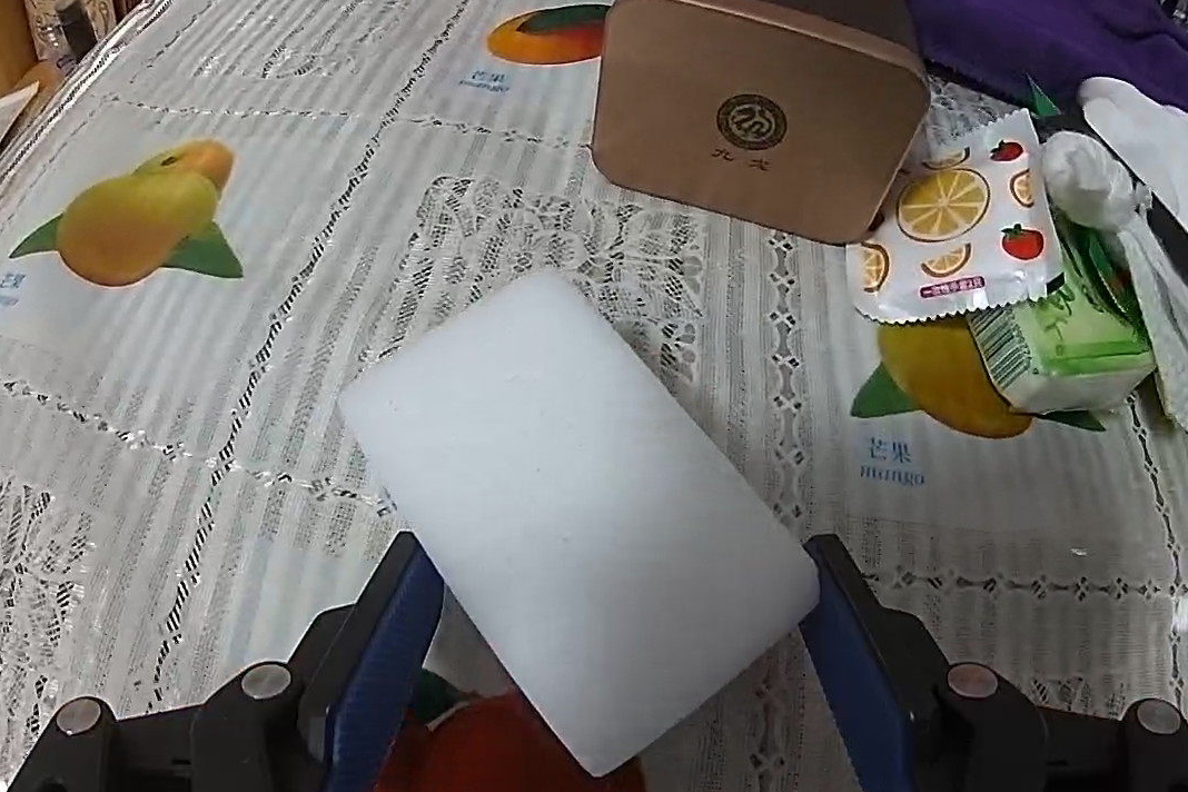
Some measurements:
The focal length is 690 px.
The purple cloth at [971, 12] is the target. Does the white rectangular foam sponge block at [594, 534] need to go farther from the camera or closer to it to reach it? Answer with one word.
=> farther
Is the white rectangular foam sponge block at [594, 534] too wide to grasp if the fingers open to 0.03m? Return a boolean.
=> True
With the gripper camera fixed, should the purple cloth at [971, 12] be shifted right or left to centre it horizontally?
=> left
Direction check: does moving the purple cloth at [971, 12] to the white rectangular foam sponge block at [594, 534] mean going left or right in the image?
=> left
